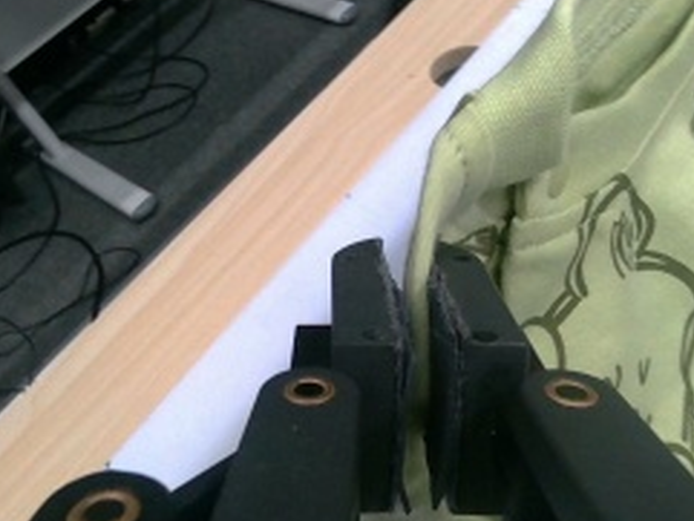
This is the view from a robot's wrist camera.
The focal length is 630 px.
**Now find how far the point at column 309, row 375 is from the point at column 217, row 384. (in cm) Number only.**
26.2

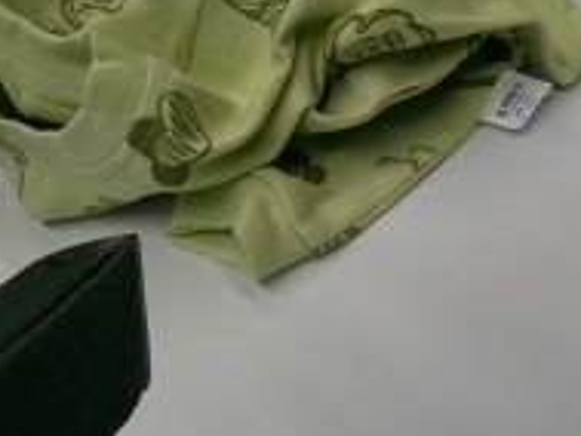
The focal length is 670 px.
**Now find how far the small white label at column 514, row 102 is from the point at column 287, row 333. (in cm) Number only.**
12.6

